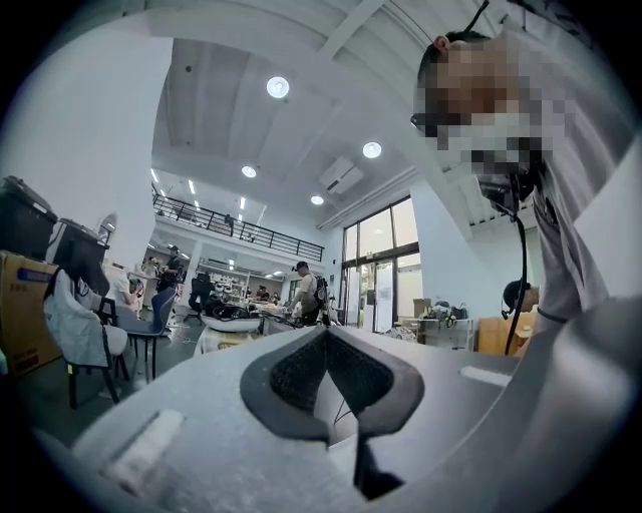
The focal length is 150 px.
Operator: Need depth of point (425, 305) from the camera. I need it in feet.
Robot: 9.1 ft
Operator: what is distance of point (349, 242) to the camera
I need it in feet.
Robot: 21.6 ft
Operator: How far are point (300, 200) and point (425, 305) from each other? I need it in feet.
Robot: 21.3 ft
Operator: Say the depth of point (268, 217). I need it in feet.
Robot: 22.8 ft
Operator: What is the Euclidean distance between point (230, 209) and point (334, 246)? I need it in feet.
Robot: 19.8 ft
